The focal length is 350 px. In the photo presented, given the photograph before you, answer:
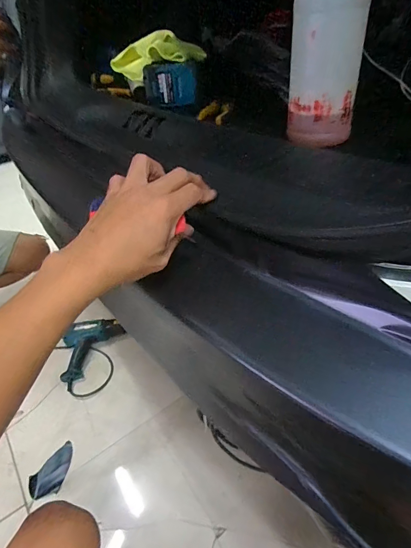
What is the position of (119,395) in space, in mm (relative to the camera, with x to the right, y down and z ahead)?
(-254, 361, 1046)

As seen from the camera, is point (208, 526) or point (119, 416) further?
point (119, 416)

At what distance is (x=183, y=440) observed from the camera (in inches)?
36.37

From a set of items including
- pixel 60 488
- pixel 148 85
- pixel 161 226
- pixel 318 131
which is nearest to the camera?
pixel 161 226

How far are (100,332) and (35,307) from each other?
97.4 cm

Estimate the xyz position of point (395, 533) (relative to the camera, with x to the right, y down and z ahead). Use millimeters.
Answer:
(152, 207, 282)

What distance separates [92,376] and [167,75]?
0.861 meters

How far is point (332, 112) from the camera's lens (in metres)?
0.443

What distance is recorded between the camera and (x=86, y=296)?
271 millimetres

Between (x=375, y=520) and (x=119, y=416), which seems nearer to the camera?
(x=375, y=520)

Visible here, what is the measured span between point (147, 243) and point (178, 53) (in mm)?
578

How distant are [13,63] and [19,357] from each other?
1.031 m

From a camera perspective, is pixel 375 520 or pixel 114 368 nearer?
pixel 375 520

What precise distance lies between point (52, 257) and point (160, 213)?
3.54 inches

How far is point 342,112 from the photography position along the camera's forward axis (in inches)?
17.53

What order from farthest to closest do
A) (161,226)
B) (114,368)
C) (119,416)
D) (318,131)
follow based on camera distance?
(114,368) > (119,416) > (318,131) > (161,226)

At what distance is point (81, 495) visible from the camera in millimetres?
849

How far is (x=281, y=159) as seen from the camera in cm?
52.1

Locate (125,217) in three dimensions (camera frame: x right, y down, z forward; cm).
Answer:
(-6.5, -4.6, 28.7)

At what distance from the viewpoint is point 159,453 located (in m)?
0.910

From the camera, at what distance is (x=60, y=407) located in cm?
102.4

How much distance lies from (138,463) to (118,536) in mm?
172

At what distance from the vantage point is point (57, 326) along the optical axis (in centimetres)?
26.1
